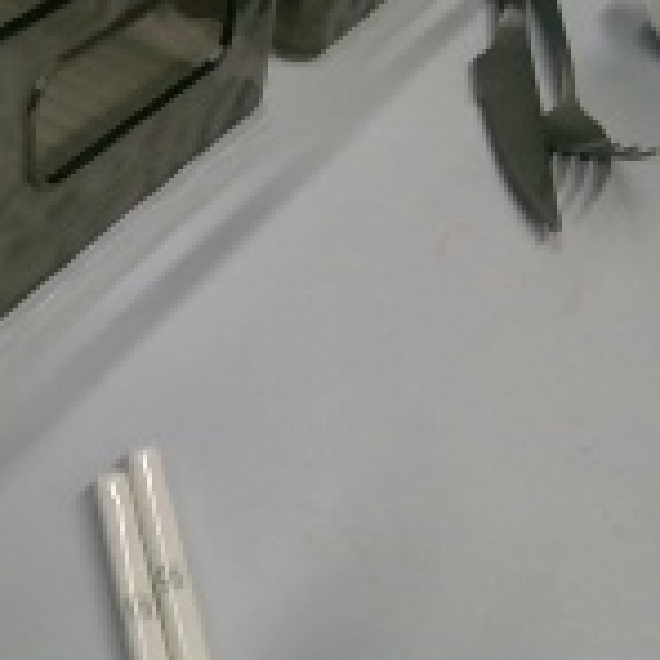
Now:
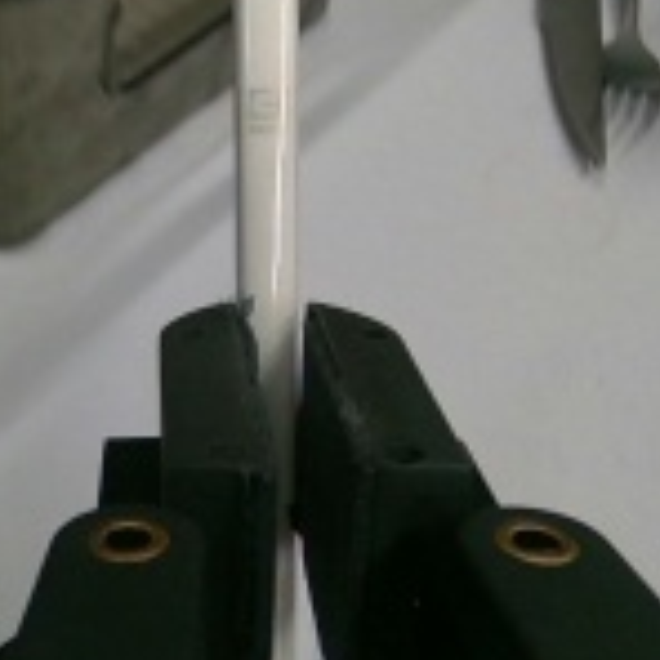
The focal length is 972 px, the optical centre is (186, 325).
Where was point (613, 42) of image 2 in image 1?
[552, 110]
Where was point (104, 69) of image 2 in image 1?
[27, 162]
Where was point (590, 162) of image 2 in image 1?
[546, 228]
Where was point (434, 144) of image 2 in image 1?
[383, 222]
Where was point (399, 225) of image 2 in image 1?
[354, 304]
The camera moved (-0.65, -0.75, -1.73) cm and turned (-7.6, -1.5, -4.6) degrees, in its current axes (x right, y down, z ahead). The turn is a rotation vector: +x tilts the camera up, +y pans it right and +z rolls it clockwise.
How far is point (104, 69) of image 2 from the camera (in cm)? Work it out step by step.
In image 1: (27, 162)
Lens distortion: small
Without the rotation = (27, 162) rotated by (7.6, 1.5, 4.6) degrees = (67, 15)
Parallax in y = 15 - 69 = -54 px
Pixels from centre = 15 - 325 = -310 px
Depth = (focal length × move down - pixels from centre × move ahead) / parallax = (972 × (-0.75) - (-310) × (-1.73)) / (-54) = (-729 - 536.3) / (-54) = -1265.3 / (-54) = 23.4 cm
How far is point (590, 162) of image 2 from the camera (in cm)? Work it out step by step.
In image 1: (546, 228)
Lens distortion: small
Without the rotation = (546, 228) rotated by (7.6, 1.5, 4.6) degrees = (595, 125)
Parallax in y = 125 - 162 = -37 px
Pixels from centre = 125 - 325 = -200 px
Depth = (focal length × move down - pixels from centre × move ahead) / parallax = (972 × (-0.75) - (-200) × (-1.73)) / (-37) = (-729 - 346) / (-37) = -1075 / (-37) = 29.1 cm
